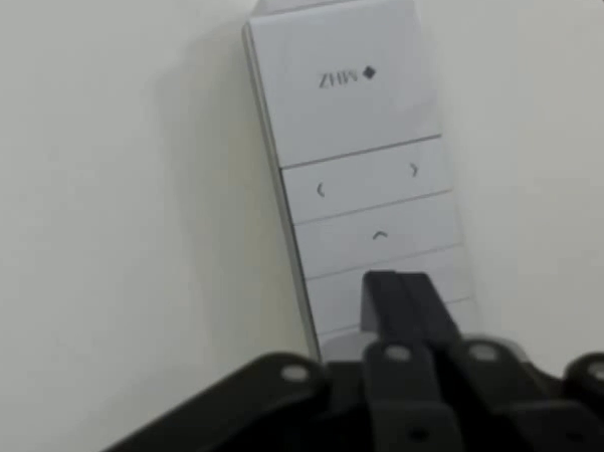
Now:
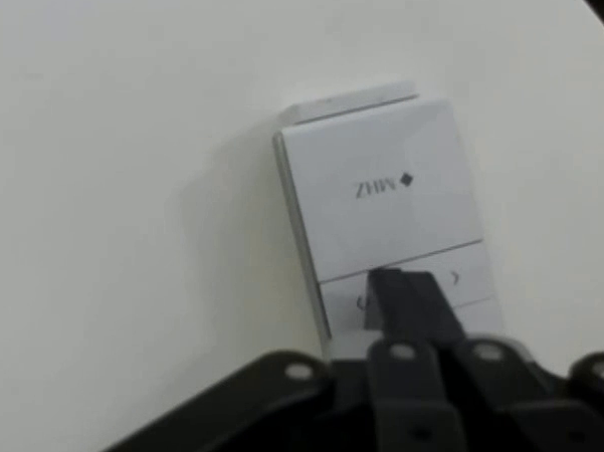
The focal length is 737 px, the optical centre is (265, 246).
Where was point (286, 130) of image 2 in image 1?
[254, 20]
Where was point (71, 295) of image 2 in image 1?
[44, 176]
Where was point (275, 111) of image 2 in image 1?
[245, 9]
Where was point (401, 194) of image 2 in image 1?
[363, 86]
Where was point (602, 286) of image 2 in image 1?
[563, 195]
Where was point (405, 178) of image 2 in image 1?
[368, 71]
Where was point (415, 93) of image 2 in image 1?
out of view
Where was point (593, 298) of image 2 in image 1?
[553, 207]
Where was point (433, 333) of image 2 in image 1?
on the gripper
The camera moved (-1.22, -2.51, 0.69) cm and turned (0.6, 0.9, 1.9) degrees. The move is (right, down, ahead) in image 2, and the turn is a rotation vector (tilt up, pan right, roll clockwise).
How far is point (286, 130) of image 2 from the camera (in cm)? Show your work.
In image 1: (254, 20)
Lens distortion: small
Corrected for the turn = (254, 20) rotated by (-0.6, -0.9, -1.9) degrees = (235, 29)
Shift in y = 29 - 130 = -101 px
Pixels from centre = 29 - 246 = -217 px
Depth = (focal length · move down - pixels from centre · move ahead) / shift = (737 · (-2.51) - (-217) · 0.69) / (-101) = (-1849.87 - (-149.73)) / (-101) = -1700.14 / (-101) = 16.8 cm
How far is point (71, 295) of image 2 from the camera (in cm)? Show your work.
In image 1: (44, 176)
Lens distortion: small
Corrected for the turn = (44, 176) rotated by (-0.6, -0.9, -1.9) degrees = (29, 191)
Shift in y = 191 - 295 = -104 px
Pixels from centre = 191 - 246 = -55 px
Depth = (focal length · move down - pixels from centre · move ahead) / shift = (737 · (-2.51) - (-55) · 0.69) / (-104) = (-1849.87 - (-37.95)) / (-104) = -1811.92 / (-104) = 17.4 cm
